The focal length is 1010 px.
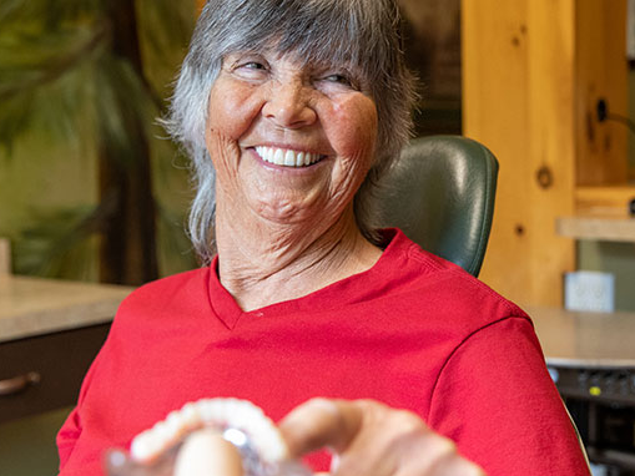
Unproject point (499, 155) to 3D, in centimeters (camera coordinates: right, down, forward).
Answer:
(46, -21, 251)

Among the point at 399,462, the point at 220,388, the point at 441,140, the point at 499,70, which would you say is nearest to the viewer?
the point at 399,462

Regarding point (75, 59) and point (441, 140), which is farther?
point (75, 59)

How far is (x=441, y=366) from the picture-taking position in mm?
997

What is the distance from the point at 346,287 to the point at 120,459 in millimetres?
670

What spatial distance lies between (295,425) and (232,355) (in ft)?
1.93

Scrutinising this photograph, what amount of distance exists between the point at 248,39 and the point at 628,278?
1.50m

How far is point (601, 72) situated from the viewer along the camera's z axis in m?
2.49

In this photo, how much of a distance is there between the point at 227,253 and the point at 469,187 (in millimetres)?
334

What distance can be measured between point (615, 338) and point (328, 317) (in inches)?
40.4

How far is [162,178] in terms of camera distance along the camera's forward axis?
2876 millimetres

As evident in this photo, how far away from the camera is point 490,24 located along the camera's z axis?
8.16 ft

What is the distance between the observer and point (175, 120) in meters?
1.38

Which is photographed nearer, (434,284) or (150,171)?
(434,284)

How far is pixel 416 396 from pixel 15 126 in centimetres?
180

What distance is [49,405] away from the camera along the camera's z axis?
2.03m

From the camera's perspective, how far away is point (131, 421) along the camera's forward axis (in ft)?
3.76

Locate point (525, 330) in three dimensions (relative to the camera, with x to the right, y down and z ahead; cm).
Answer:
(22, 10, 103)

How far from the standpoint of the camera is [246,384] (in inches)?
42.0

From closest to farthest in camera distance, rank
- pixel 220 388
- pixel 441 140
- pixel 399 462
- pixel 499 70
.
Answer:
pixel 399 462 → pixel 220 388 → pixel 441 140 → pixel 499 70

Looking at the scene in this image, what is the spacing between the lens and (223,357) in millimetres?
1109

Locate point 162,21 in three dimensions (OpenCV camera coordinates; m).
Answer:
(-0.43, -0.60, 2.85)

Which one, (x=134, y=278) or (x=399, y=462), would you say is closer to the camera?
(x=399, y=462)
